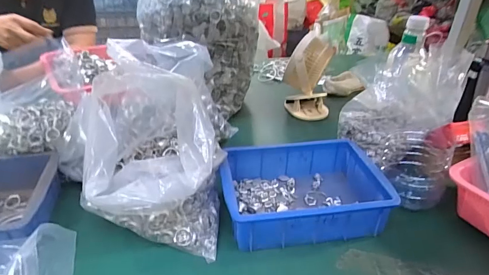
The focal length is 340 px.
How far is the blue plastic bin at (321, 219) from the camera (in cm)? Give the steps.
Endpoints: (226, 206), (394, 188)
Physical size ≈ 27.2 cm
Size in the image = √((394 − 226)² + (206 − 188)²) = 169 px
Depth = focal length × physical size ÷ size in the image = 340 × 27.2 ÷ 169 = 54.7 cm
